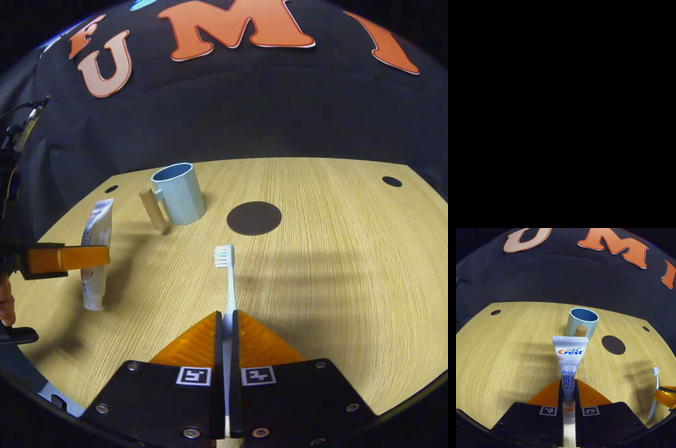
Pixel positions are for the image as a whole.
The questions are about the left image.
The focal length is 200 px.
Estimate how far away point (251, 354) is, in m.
0.087
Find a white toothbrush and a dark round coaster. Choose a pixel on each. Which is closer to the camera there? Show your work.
White toothbrush: pixel (227, 261), depth ≈ 17.1 cm
Dark round coaster: pixel (254, 218), depth ≈ 33.0 cm
Comparison: 17.1 < 33.0
Answer: white toothbrush
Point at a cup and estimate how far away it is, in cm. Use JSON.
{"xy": [180, 193], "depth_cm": 31.1}
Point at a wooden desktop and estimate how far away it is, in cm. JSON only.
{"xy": [352, 261], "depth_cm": 22.3}
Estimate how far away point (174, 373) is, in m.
0.062
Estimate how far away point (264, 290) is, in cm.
22.2
